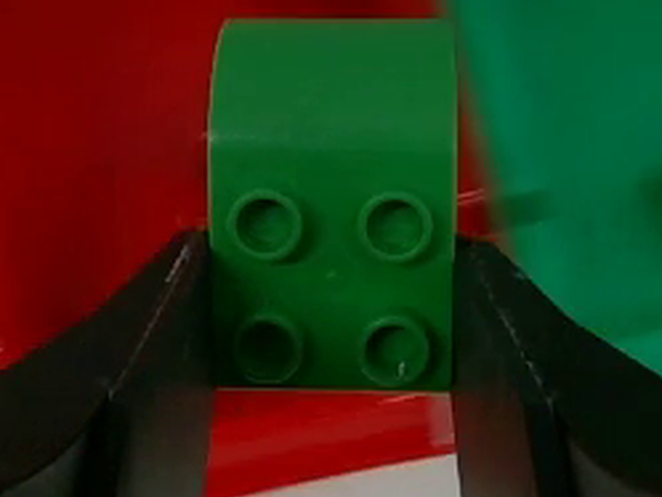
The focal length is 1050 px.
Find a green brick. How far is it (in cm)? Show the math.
Pixel: (331, 112)
Edge pixels: (333, 22), (333, 386)
Span in the image = 386 − 22 = 364 px
Real span ≈ 4.8 cm
Distance from the camera = focal length × real span / span in the image = 1050 × 4.8 / 364 = 13.8 cm
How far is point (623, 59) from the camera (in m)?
0.325
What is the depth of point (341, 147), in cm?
13.0
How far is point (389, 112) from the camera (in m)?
0.133
